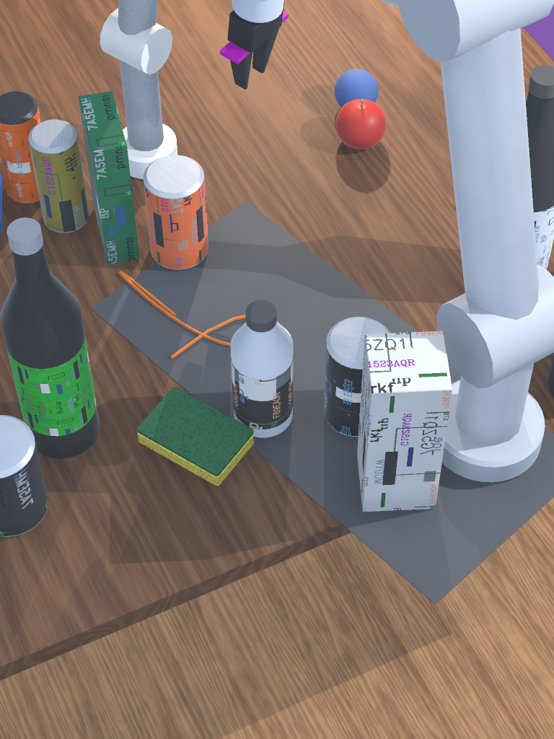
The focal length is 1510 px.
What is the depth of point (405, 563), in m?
1.48
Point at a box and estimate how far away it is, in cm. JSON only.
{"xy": [110, 176], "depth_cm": 161.1}
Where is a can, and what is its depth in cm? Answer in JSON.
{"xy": [176, 211], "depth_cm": 163.2}
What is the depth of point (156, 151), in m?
1.78
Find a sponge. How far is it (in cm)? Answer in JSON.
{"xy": [195, 436], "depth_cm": 153.9}
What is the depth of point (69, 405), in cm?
148.9
